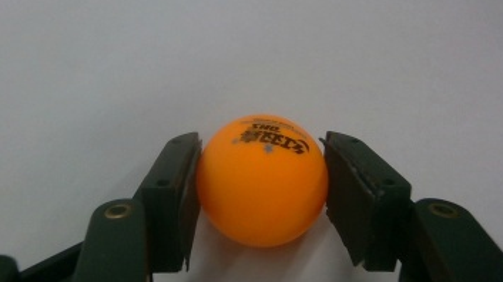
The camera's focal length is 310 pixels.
**How wide is the orange ball @ <262, 177>, so I know how far to open the claw? Tell me briefly.**
Roughly 3.5 cm.

**i need the depth for the orange ball @ <262, 177>
Tell me briefly.**
Around 7.3 cm.

